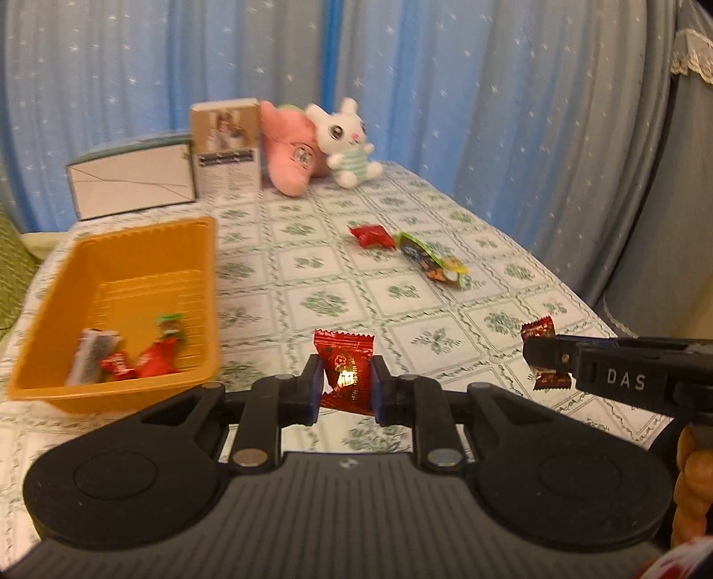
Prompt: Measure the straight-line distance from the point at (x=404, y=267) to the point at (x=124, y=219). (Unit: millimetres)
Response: 521

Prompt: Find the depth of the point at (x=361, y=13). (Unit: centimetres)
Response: 61.9

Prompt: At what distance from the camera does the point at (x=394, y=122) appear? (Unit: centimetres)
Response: 84.2

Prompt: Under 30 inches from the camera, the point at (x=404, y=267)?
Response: yes

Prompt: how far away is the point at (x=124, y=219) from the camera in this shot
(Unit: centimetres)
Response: 52.5

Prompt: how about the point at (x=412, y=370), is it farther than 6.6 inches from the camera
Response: yes

